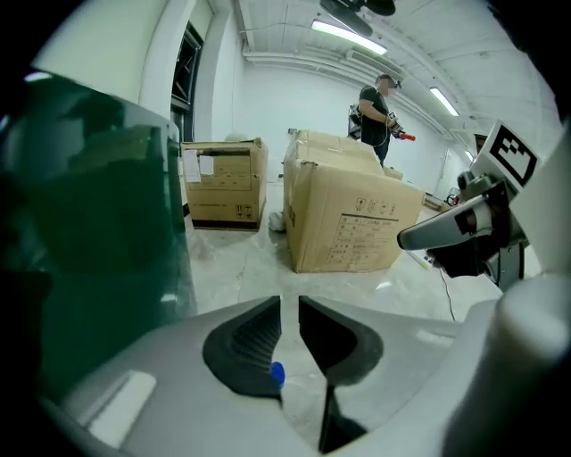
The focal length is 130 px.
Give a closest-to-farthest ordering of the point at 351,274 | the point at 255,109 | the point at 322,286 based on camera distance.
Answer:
the point at 322,286, the point at 351,274, the point at 255,109

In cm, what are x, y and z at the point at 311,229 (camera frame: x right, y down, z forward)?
(8.6, 0.1, 46.0)

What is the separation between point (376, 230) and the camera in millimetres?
474

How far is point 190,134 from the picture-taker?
1.107m

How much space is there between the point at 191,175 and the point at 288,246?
67.0 cm

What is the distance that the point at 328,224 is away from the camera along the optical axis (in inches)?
17.82

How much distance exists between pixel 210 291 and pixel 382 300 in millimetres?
699

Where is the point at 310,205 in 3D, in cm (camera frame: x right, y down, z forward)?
(7.3, -7.5, 41.5)

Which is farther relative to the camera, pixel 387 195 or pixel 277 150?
pixel 277 150

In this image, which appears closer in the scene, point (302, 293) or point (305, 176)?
point (305, 176)

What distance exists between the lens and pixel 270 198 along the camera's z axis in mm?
1487

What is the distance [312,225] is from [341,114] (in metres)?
3.123

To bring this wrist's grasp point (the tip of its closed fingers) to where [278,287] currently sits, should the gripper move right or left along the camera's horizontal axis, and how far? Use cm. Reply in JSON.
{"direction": "left", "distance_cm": 4.0}

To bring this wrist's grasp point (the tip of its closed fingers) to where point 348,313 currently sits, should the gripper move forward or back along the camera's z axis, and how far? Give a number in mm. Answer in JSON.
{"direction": "back", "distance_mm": 37}

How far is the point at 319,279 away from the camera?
0.555 meters

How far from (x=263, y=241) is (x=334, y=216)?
0.447m

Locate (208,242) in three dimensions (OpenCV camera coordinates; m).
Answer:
(-0.442, 0.073, 0.693)

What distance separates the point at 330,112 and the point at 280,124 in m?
1.073

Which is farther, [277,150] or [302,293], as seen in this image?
[277,150]

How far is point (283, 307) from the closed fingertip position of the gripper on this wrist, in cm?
38.9

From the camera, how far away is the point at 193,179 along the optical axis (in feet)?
2.088

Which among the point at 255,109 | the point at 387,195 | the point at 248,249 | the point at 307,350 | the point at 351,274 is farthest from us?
the point at 255,109

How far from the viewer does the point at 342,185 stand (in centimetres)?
38.6

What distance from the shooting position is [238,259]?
2.008ft

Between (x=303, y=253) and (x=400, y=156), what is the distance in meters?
4.095

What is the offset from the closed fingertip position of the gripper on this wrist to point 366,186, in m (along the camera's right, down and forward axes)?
(0.249, -0.194, 0.278)

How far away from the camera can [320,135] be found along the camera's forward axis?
26.91 inches
